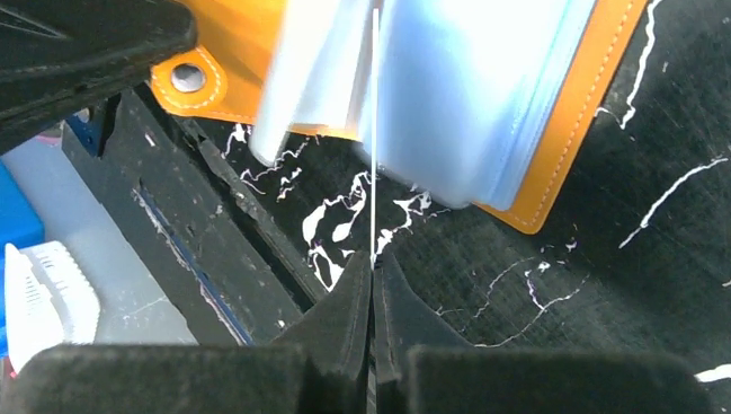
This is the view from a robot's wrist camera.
Check the photo: how much farther is the spot at x=41, y=247 than the spot at x=722, y=357? 12.7 in
Check the photo: how much farther is the spot at x=44, y=270 than the spot at x=5, y=124? 12.7 in
Check the photo: how much farther is the spot at x=58, y=320 than the spot at x=392, y=157? 10.4 in
Report the point-to-point distance between the spot at x=44, y=270 and the spot at x=41, y=247. 1.2 in
